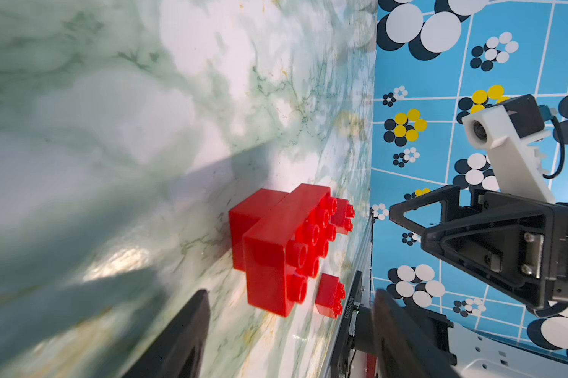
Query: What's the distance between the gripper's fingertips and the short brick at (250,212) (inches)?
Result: 1.8 inches
